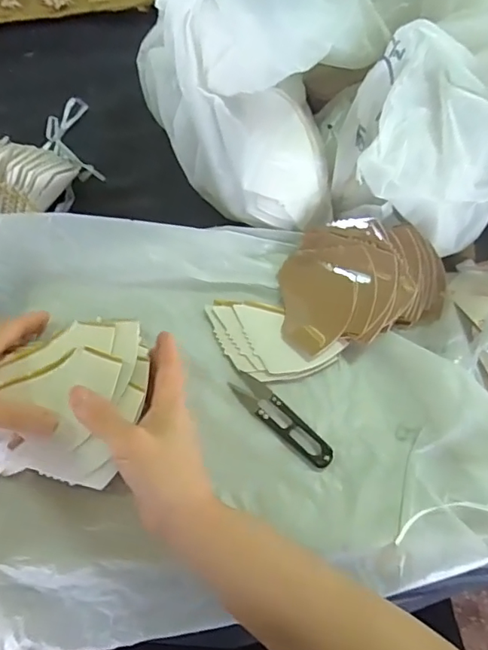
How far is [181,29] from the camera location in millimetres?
417

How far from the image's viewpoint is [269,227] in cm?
50.8

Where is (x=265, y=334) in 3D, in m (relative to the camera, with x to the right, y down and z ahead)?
(0.019, 0.008, 0.449)

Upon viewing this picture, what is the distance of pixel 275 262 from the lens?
0.497m

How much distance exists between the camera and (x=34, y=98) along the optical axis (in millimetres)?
655

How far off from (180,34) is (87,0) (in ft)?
1.275

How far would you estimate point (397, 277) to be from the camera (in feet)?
1.427

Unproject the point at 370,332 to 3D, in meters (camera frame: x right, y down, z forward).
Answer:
(0.108, 0.006, 0.433)

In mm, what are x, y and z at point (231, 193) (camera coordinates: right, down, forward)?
(-12, -129, 497)

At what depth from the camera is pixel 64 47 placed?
0.685m

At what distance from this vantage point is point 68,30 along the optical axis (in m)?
0.691

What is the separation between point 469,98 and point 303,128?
0.144 metres

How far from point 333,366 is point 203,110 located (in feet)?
0.843

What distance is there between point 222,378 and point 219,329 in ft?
0.156

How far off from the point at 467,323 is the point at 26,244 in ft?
1.354

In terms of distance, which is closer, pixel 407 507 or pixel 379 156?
pixel 407 507

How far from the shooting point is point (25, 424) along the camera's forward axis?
13.78 inches

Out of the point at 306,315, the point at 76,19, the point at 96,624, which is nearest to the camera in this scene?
the point at 96,624

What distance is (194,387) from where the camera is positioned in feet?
1.403

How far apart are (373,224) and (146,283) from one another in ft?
0.694

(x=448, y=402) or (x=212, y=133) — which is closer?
(x=448, y=402)

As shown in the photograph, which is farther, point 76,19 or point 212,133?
point 76,19

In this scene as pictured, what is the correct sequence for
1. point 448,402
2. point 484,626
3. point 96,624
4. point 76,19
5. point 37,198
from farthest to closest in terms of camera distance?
point 484,626 > point 76,19 > point 37,198 > point 448,402 > point 96,624
